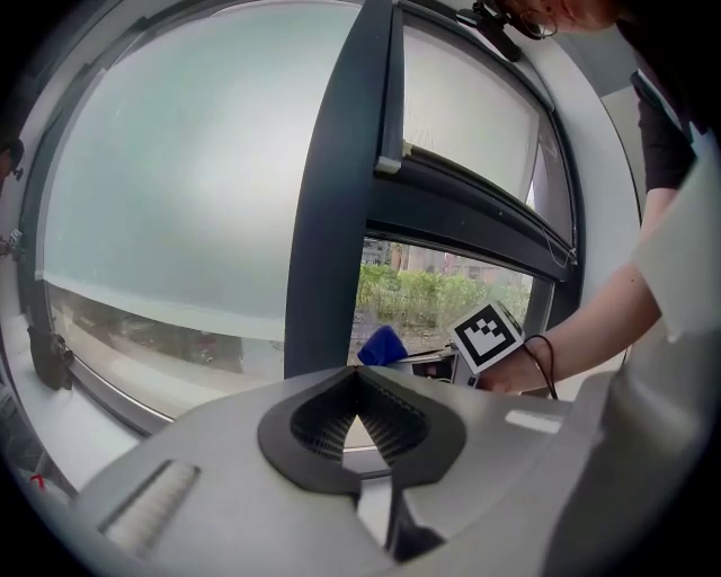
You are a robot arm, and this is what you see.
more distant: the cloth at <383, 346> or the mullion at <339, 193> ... The cloth
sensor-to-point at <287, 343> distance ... 18.1 centimetres
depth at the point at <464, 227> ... 25.7 centimetres
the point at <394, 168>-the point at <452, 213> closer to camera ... The point at <394, 168>
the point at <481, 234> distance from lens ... 26.7 centimetres
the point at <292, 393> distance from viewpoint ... 7.1 centimetres
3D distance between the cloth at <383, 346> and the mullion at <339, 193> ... 22.0 centimetres
